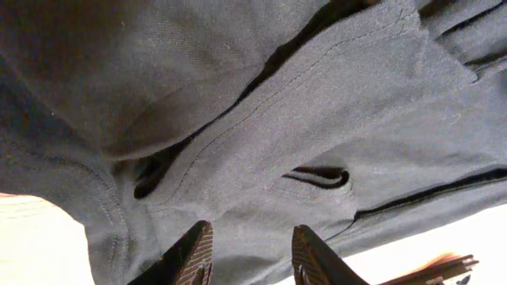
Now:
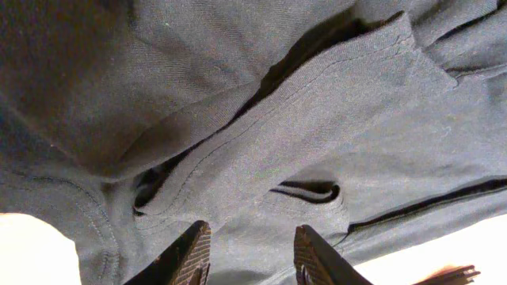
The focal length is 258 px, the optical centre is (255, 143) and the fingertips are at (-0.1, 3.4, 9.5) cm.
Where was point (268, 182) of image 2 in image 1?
[269, 172]
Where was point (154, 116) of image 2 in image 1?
[161, 90]
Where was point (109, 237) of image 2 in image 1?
[119, 221]
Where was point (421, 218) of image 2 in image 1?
[426, 206]
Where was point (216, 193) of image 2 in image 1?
[217, 183]
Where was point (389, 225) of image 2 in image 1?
[394, 212]
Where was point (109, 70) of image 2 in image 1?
[119, 35]
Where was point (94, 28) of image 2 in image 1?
out of view
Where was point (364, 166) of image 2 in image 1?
[374, 153]
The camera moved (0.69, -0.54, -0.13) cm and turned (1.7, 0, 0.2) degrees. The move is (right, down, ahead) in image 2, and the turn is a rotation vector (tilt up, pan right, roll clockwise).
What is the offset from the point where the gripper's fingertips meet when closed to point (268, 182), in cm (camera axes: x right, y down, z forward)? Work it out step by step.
Same point in image 1: (269, 172)
Lens distortion: small
Without the rotation = (269, 172) rotated by (-1.7, 0, -0.2) degrees = (269, 180)
Parallax in y = 180 − 182 = -2 px, too small to triangulate
Estimated depth ≈ 17.9 cm
Right of the camera = (x − centre x) × depth / focal length = (268 − 255) × 17.9 / 258 = 0.9 cm
Down from the camera = (y − centre y) × depth / focal length = (182 − 143) × 17.9 / 258 = 2.7 cm
Offset = (right, down, depth) − fingertips = (0.9, 2.7, 17.9) − (-0.1, 3.4, 9.5) = (1.0, -0.7, 8.4) cm
Would the fingertips close on that exact spot? no
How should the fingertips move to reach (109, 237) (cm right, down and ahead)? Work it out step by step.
Same point in image 1: (119, 221)
Lens distortion: small
Without the rotation = (119, 221) rotated by (-1.7, 0, -0.2) degrees = (118, 230)
Parallax in x = 118 − 109 = 9 px, too small to triangulate
Estimated depth ≈ 16.8 cm
Right of the camera = (x − centre x) × depth / focal length = (109 − 255) × 16.8 / 258 = -9.5 cm
Down from the camera = (y − centre y) × depth / focal length = (237 − 143) × 16.8 / 258 = 6.1 cm
Offset = (right, down, depth) − fingertips = (-9.5, 6.1, 16.8) − (-0.1, 3.4, 9.5) = (-9.4, 2.7, 7.3) cm
Would the fingertips close on that exact spot? no
